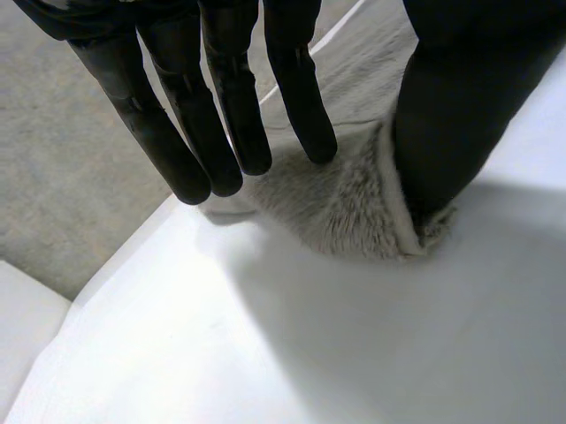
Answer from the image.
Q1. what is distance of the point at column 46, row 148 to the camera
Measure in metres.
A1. Roughly 0.485 metres

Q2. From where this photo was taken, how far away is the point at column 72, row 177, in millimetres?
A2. Roughly 507 millimetres

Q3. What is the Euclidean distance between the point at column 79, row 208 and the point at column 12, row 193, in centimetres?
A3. Roughly 8.4 centimetres

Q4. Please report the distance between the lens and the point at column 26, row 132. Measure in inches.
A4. Roughly 18.5 inches

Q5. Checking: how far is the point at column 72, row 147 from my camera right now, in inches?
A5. Roughly 19.5 inches

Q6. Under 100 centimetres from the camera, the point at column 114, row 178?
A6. Yep

